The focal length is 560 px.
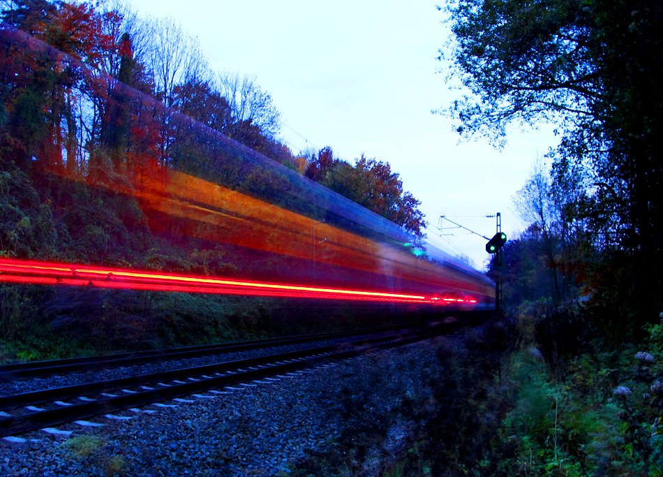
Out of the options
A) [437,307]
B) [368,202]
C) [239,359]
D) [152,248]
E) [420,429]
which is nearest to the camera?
[420,429]

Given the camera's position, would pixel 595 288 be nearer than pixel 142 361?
No

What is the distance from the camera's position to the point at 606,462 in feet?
15.6

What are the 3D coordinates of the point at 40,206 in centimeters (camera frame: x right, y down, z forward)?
(-1033, -114, 2002)

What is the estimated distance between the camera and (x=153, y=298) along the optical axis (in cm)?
1858

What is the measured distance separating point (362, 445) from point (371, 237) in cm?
2085

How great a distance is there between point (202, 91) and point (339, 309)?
17.8m

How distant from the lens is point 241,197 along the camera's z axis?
2538cm

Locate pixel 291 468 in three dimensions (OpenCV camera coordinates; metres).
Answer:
(-0.43, 2.47, 6.09)

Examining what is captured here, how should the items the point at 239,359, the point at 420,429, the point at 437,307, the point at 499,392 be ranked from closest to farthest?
the point at 420,429 → the point at 499,392 → the point at 239,359 → the point at 437,307

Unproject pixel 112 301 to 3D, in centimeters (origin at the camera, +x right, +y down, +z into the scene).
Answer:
(-635, 182, 1634)

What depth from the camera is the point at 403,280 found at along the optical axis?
94.8 feet

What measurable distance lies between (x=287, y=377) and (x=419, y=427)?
15.0 ft

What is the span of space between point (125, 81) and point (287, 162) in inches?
511

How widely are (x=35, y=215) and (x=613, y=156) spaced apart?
1780 centimetres

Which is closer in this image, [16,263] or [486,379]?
[486,379]

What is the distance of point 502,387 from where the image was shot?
8.63 meters

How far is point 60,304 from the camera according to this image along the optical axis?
15.6 metres

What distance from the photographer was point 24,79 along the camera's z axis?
72.5 feet

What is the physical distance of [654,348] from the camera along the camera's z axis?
8.12 metres

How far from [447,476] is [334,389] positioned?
15.0ft

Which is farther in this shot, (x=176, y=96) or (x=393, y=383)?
(x=176, y=96)

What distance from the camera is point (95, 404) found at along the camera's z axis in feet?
24.1
